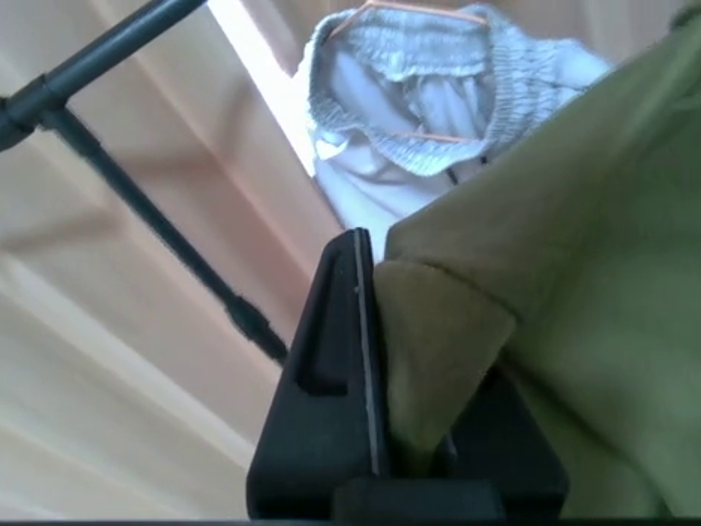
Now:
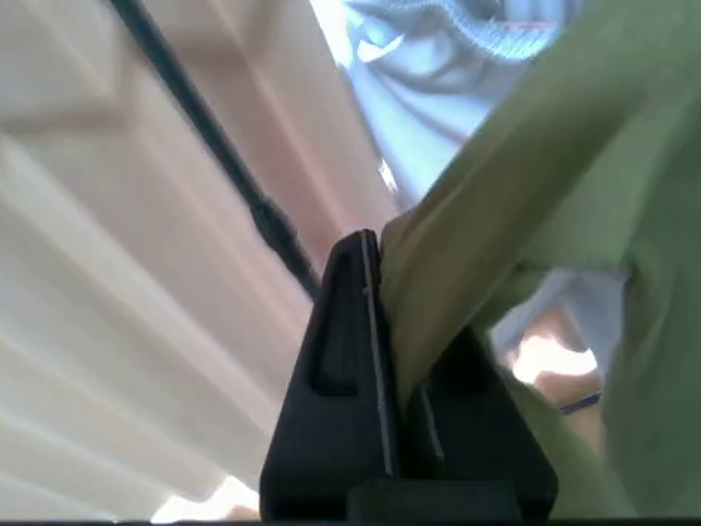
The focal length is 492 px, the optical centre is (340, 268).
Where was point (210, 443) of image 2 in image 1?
[223, 509]
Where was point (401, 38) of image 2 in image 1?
[347, 141]
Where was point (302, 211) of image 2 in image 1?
[286, 286]
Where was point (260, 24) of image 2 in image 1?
[227, 134]
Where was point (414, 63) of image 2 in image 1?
[361, 163]
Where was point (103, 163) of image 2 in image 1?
[99, 265]
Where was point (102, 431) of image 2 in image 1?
[117, 506]
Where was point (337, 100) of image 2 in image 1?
[302, 192]
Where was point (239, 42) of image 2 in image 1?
[212, 150]
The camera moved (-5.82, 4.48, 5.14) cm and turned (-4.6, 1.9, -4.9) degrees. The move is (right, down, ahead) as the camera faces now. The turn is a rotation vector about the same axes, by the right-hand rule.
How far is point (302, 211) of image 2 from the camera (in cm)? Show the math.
Match in image 1: (286, 286)
Lens distortion: small
Without the rotation = (286, 286) rotated by (4.6, -1.9, 4.9) degrees = (270, 241)
Parallax in x = 270 - 302 = -32 px
Pixels from centre = 270 - 340 = -70 px
Depth = (focal length · move right - pixels from centre · move ahead) / parallax = (492 · (-5.82) - (-70) · 5.14) / (-32) = (-2863.44 - (-359.8)) / (-32) = -2503.64 / (-32) = 78.2 cm
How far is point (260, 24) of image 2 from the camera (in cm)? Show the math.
Match in image 1: (227, 134)
Lens distortion: small
Without the rotation = (227, 134) rotated by (4.6, -1.9, 4.9) degrees = (220, 79)
Parallax in y = 79 - 24 = 55 px
Pixels from centre = 79 - 268 = -189 px
Depth = (focal length · move down - pixels from centre · move ahead) / parallax = (492 · 4.48 - (-189) · 5.14) / 55 = (2204.16 - (-971.46)) / 55 = 3175.62 / 55 = 57.7 cm
